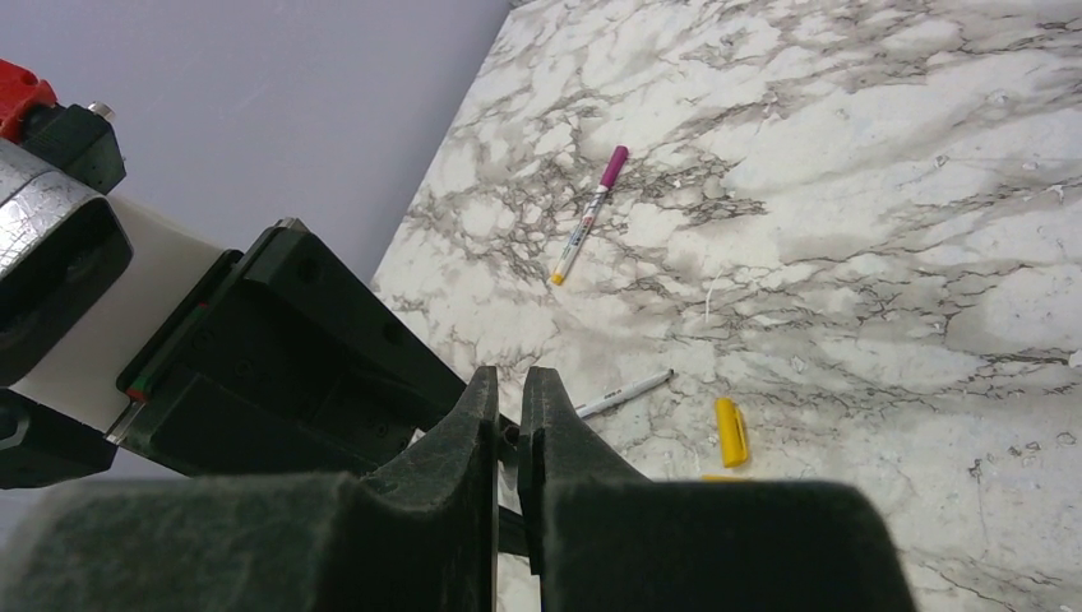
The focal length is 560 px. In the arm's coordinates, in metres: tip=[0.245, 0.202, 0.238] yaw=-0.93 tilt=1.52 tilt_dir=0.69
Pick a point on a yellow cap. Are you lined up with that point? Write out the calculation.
Yellow cap: at (730, 421)
Spot straight below the gripper: (813, 530)
Gap right in the picture ≈ -0.028 m
Gap up in the picture ≈ 0.067 m
Picture right, in the arm's axes = (cos(yaw), sin(yaw)) = (cos(-0.93), sin(-0.93)) = (0.598, -0.802)
Picture up, in the arm's axes = (-sin(yaw), cos(yaw)) = (0.802, 0.598)
Move = gap right * picture right + gap up * picture up = -0.028 * (0.598, -0.802) + 0.067 * (0.802, 0.598) = (0.037, 0.063) m
Target = tip + move = (0.245, 0.202) + (0.037, 0.063) = (0.282, 0.265) m
Distance to move = sqrt(0.037^2 + 0.063^2) = 0.073 m
Lined up (within 0.02 m)? 0.073 >= 0.02, so no
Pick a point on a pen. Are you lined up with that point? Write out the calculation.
Pen: at (618, 160)
Spot straight below the gripper: (813, 530)
Gap right in the picture ≈ -0.074 m
Gap up in the picture ≈ 0.336 m
Picture right, in the arm's axes = (cos(yaw), sin(yaw)) = (cos(-0.93), sin(-0.93)) = (0.598, -0.802)
Picture up, in the arm's axes = (-sin(yaw), cos(yaw)) = (0.802, 0.598)
Move = gap right * picture right + gap up * picture up = -0.074 * (0.598, -0.802) + 0.336 * (0.802, 0.598) = (0.225, 0.260) m
Target = tip + move = (0.245, 0.202) + (0.225, 0.260) = (0.470, 0.462) m
Distance to move = sqrt(0.225^2 + 0.260^2) = 0.344 m
Lined up (within 0.02 m)? 0.344 >= 0.02, so no
